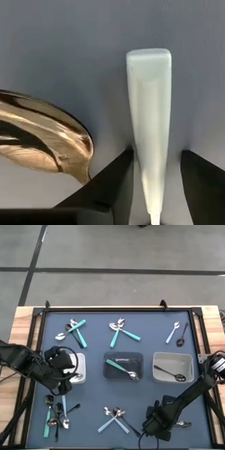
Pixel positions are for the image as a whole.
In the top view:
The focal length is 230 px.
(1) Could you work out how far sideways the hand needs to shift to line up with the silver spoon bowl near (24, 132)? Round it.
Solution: Left 6 cm.
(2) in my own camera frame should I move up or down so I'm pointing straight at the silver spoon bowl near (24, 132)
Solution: Up.
